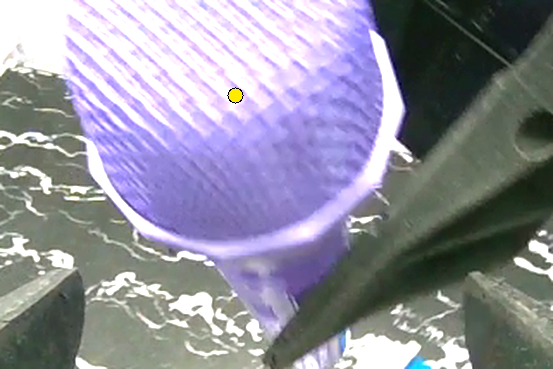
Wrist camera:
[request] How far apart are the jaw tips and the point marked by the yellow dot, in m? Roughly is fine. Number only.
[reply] 0.08
